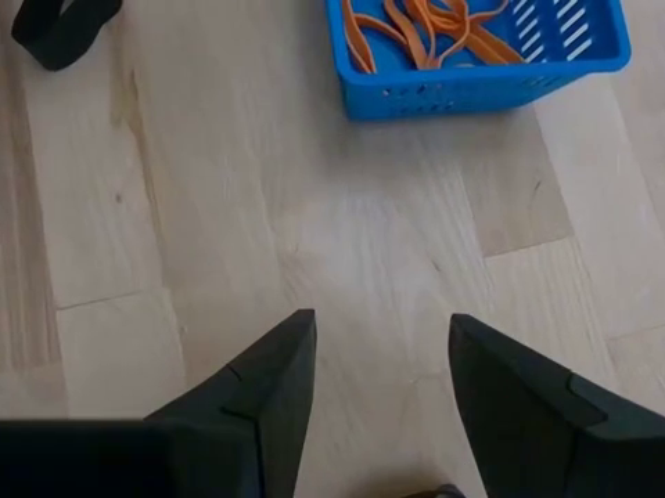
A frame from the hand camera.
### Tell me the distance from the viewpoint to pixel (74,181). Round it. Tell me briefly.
20 centimeters, roughly.

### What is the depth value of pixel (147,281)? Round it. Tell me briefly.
19 centimeters or so.

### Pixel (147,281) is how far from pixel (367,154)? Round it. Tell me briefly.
About 11 centimeters, straight-line.

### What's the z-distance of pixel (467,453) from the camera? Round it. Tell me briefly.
19 centimeters or so.

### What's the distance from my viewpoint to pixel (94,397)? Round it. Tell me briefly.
Approximately 18 centimeters.

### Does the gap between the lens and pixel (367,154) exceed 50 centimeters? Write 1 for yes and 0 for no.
0

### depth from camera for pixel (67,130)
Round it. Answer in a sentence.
The camera is 20 centimeters from pixel (67,130).

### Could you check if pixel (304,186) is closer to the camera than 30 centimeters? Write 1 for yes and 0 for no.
1

